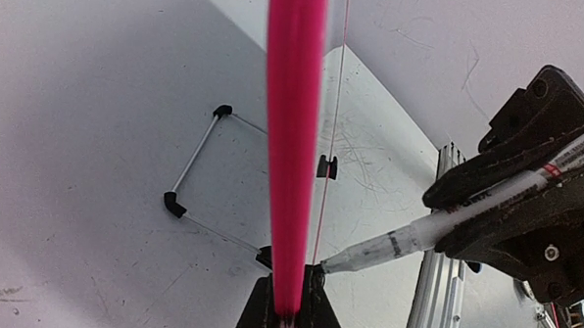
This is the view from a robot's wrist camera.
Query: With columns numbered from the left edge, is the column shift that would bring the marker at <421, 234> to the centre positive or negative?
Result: negative
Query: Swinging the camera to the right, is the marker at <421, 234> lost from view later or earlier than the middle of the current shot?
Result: later
